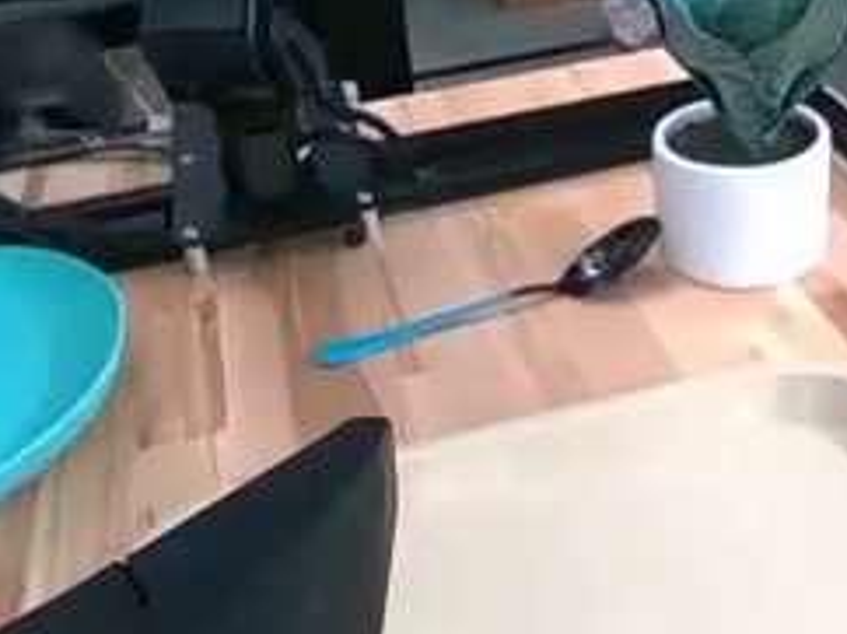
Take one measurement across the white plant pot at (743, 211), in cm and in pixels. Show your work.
Real span ≈ 9.2 cm
Opposite edges: (656, 194), (827, 194)
Span in the image = 827 - 656 = 171 px
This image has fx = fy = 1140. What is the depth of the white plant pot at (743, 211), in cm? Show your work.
Depth = focal length × real span / span in the image = 1140 × 9.2 / 171 = 61.3 cm
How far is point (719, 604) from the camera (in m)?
0.44
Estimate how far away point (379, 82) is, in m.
1.07
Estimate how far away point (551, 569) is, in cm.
45.9
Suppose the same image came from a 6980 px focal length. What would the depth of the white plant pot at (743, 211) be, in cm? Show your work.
Depth = focal length × real span / span in the image = 6980 × 9.2 / 171 = 375.5 cm
